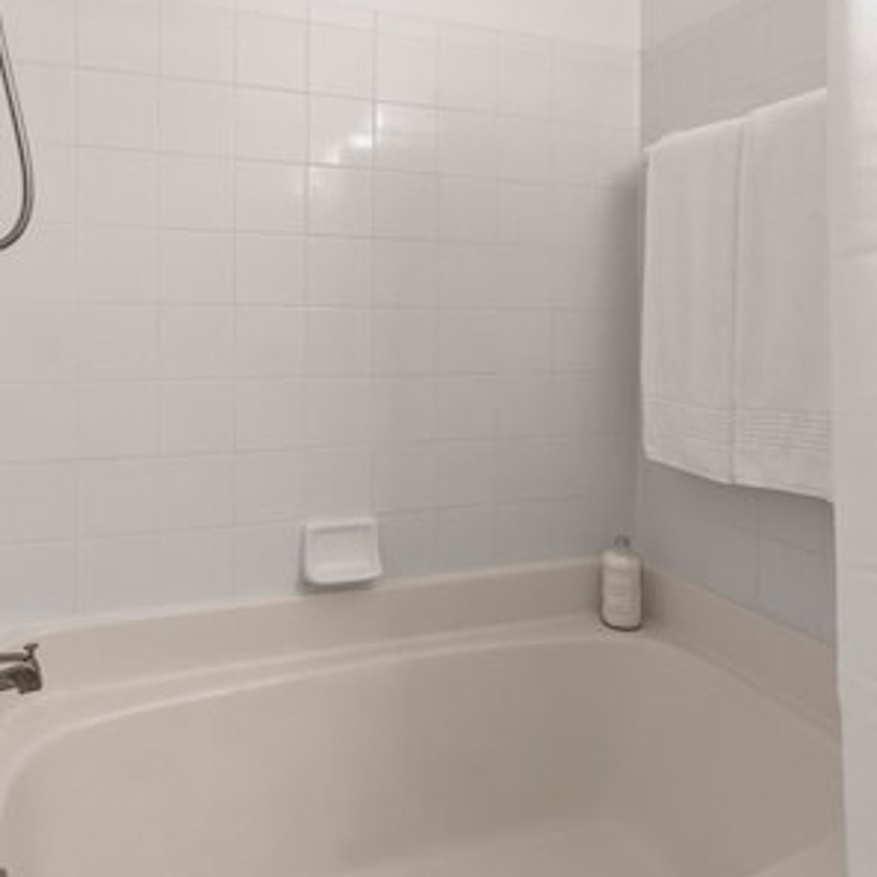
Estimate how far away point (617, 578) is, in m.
1.542
